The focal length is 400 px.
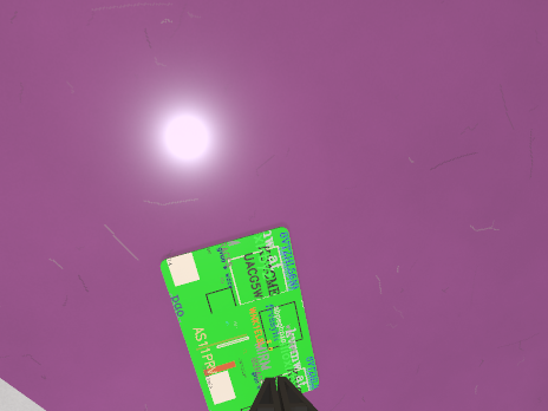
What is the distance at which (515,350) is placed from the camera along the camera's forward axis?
8.36 inches

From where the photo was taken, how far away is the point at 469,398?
215mm

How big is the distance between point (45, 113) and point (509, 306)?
0.223 metres

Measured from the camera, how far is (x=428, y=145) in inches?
6.67

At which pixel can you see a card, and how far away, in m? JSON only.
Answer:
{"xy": [242, 318], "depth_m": 0.169}

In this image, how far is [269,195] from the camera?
0.520 feet

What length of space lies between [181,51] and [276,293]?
0.334 feet

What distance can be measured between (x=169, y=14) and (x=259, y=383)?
0.511ft

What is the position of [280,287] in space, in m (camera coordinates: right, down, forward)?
(0.003, 0.036, 0.169)

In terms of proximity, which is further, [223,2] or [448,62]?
[448,62]

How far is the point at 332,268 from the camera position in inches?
6.84

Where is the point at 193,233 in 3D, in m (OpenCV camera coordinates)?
(-0.032, 0.011, 0.155)

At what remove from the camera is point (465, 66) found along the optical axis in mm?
164

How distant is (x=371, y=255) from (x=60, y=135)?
133 mm

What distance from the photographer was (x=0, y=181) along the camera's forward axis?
13.3 centimetres

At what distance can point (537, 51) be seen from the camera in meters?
0.170
